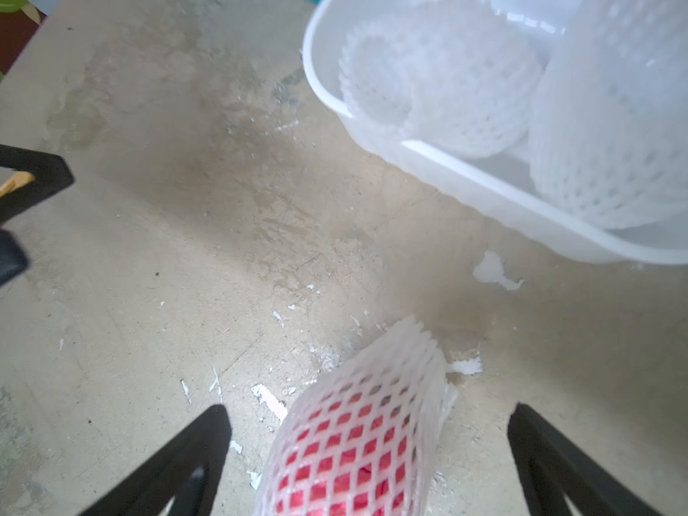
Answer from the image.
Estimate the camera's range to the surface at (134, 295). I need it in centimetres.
26.1 centimetres
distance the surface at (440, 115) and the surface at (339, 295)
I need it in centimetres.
13.1 centimetres
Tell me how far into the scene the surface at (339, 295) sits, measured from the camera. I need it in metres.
0.212 metres
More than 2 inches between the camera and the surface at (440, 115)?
yes
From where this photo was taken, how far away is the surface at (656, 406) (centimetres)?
14.9 centimetres
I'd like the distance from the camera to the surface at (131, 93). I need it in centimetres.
30.9 centimetres
